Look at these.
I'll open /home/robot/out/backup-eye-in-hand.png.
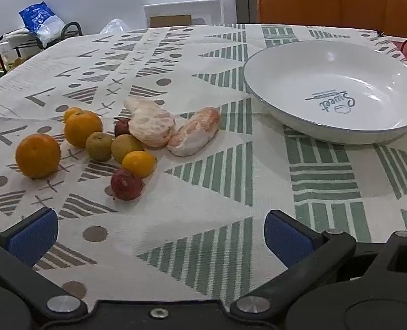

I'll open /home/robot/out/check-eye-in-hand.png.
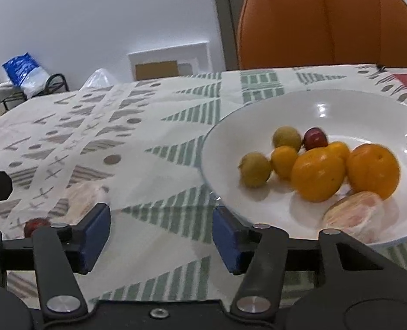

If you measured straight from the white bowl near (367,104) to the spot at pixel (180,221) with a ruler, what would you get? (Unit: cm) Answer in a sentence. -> The estimated distance from the spot at pixel (180,221) to the white bowl near (367,104) is 20.5 cm.
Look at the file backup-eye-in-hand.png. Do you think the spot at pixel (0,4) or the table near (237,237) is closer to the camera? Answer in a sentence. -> Looking at the spot at pixel (0,4) and the table near (237,237), the camera sits closer to the table near (237,237).
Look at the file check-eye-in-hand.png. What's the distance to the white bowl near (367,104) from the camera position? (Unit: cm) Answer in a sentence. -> The white bowl near (367,104) sits 27.9 cm from the camera.
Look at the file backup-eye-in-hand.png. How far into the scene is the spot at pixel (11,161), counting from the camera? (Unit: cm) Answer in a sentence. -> The distance from the camera to the spot at pixel (11,161) comes out to 29.5 cm.
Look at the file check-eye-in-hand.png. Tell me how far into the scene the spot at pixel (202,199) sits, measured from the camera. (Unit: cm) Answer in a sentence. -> The depth at the spot at pixel (202,199) is 25.5 cm.
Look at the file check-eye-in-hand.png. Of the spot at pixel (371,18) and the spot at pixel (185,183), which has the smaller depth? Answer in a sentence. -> For the spot at pixel (371,18) versus the spot at pixel (185,183), closer to the camera is the spot at pixel (185,183).
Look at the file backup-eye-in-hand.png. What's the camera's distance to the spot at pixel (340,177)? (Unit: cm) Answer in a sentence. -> Measured from the camera, the spot at pixel (340,177) is 24.8 cm away.
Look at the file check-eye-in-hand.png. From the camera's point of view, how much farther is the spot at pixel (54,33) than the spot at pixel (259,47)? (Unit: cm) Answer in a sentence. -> Subtracting the depth of the spot at pixel (259,47) from that of the spot at pixel (54,33) gives 103.9 cm.
